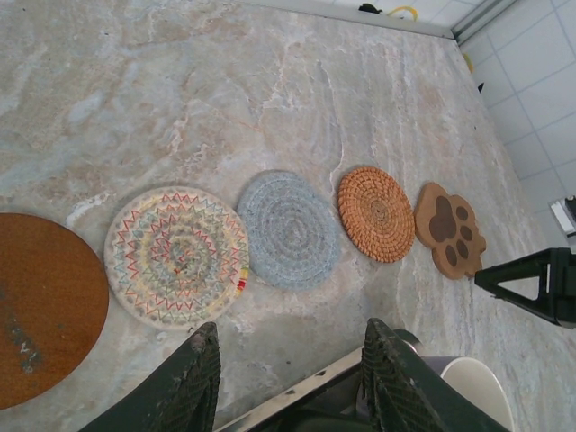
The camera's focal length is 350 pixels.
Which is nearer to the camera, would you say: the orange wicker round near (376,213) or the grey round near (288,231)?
The grey round
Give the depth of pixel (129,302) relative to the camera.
Roughly 23.1 centimeters
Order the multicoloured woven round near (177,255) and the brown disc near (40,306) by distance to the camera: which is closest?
The brown disc
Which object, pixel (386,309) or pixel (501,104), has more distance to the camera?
Pixel (501,104)
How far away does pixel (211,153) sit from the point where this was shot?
Roughly 30.5 centimeters
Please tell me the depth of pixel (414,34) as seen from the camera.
Roughly 54.7 centimeters
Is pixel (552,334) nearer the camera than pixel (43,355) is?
No
